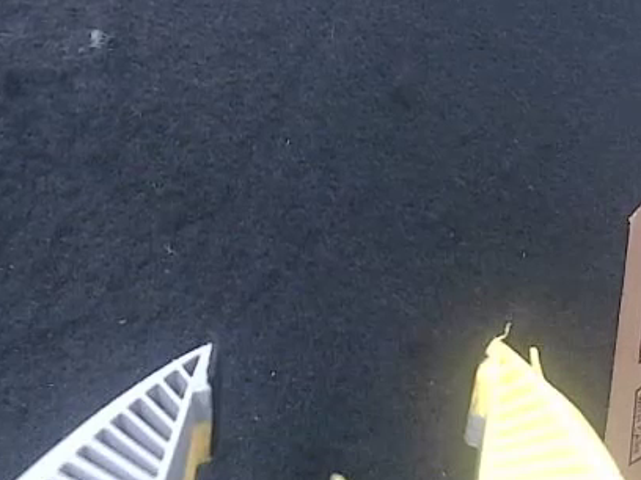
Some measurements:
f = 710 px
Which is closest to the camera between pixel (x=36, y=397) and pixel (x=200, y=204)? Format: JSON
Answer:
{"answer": "pixel (x=36, y=397)"}
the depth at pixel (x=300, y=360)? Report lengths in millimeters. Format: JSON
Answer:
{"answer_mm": 195}
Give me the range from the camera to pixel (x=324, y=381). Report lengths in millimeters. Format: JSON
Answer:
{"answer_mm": 192}
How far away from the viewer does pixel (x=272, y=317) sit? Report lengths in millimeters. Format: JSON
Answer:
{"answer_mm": 200}
